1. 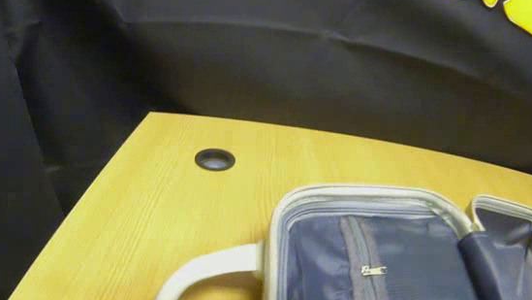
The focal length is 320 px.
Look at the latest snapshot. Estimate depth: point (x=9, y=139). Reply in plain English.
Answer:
38.3 centimeters.
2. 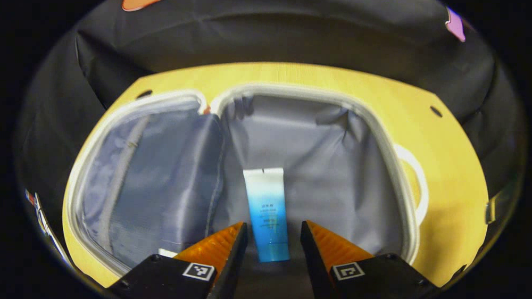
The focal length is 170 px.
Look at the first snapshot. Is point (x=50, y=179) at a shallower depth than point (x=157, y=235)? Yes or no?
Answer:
no
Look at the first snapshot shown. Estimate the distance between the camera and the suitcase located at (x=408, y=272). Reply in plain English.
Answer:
21.8 centimeters, roughly.
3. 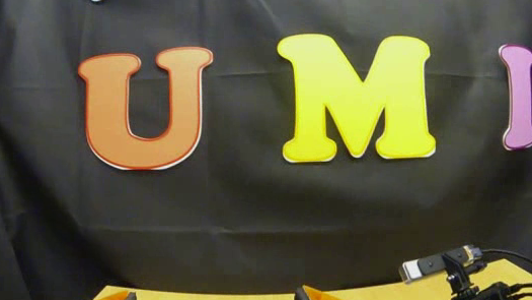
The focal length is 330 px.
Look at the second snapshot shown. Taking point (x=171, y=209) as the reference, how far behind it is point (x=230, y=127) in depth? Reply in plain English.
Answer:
Point (x=230, y=127) is 9.9 centimeters farther back.
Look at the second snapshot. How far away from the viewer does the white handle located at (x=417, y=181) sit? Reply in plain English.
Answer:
The white handle located at (x=417, y=181) sits about 18.7 centimeters away.
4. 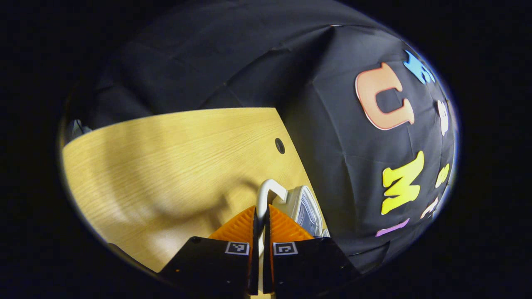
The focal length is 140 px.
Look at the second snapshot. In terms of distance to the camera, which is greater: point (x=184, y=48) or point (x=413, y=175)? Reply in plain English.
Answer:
Point (x=184, y=48) is the more distant one.
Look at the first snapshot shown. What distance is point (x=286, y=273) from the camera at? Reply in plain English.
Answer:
Approximately 19.9 centimeters.
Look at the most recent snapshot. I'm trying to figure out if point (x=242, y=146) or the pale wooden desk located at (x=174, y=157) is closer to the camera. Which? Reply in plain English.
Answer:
I'd say the pale wooden desk located at (x=174, y=157).
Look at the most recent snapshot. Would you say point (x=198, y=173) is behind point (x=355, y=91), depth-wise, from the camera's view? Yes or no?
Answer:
no
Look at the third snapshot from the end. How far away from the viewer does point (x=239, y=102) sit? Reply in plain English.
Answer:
Roughly 21.0 centimeters.
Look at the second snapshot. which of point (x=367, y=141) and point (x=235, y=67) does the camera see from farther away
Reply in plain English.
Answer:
Point (x=235, y=67) is deeper.
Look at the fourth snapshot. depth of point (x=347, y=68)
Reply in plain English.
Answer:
Estimated at 32.3 centimeters.
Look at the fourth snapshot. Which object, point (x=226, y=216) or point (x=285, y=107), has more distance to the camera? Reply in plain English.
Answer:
Point (x=285, y=107) is further away.
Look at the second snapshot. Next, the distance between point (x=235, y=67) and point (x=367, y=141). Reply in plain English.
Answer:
It's about 36.8 centimeters.
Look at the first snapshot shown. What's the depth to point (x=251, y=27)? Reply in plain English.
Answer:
Somewhere near 42.2 centimeters.
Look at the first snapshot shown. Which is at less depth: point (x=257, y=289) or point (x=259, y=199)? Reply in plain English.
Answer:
Point (x=257, y=289) is nearer.
